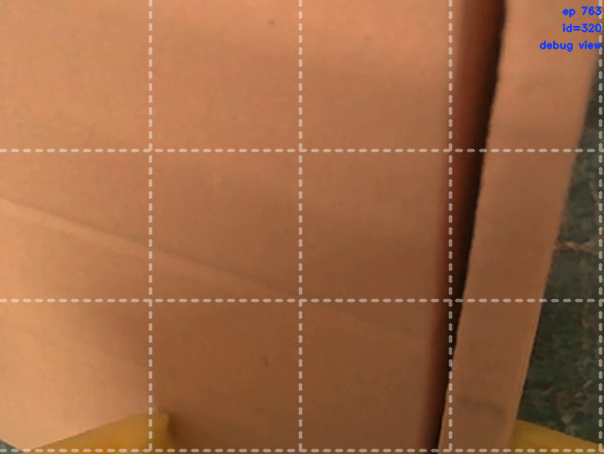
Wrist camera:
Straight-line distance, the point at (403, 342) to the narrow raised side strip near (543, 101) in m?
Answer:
0.029 m
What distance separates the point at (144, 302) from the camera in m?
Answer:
0.085 m
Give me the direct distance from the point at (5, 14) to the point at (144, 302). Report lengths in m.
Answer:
0.037 m
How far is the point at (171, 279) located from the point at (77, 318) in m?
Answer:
0.022 m
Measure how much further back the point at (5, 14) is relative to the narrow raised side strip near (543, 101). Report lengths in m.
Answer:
0.022 m
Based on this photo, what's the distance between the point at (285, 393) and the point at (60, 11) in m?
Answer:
0.050 m
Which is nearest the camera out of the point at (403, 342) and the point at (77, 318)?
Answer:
the point at (403, 342)
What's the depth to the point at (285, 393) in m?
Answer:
0.081 m
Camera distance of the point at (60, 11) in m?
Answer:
0.070 m
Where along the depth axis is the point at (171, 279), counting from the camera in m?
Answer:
0.081 m
